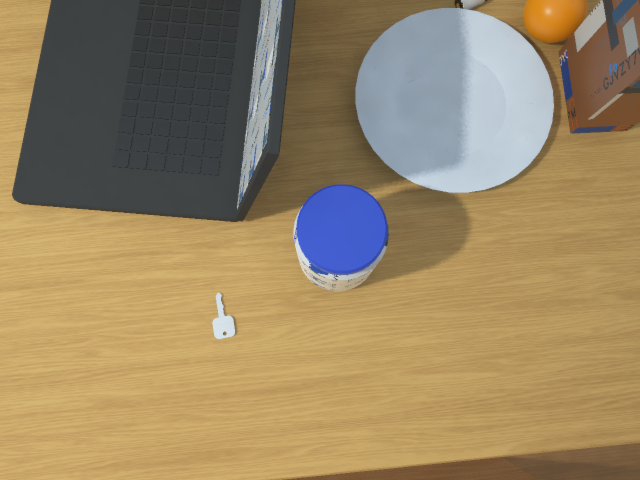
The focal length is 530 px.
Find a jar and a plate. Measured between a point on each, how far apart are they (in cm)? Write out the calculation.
Jar: pixel (340, 236), depth ≈ 42.3 cm
Plate: pixel (454, 100), depth ≈ 57.5 cm
Difference in the image plane ≈ 19.7 cm
Depth difference = 57.5 - 42.3 = 15.2 cm
Total distance = sqrt(difference in the image plane^2 + depth difference^2) = sqrt(19.7^2 + 15.2^2) = 24.9 cm
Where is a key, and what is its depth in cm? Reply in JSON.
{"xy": [223, 322], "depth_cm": 53.1}
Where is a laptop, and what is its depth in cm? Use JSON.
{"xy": [157, 106], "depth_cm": 56.5}
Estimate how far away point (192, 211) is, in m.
0.543
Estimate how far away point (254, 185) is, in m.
0.411
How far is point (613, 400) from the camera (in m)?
0.520
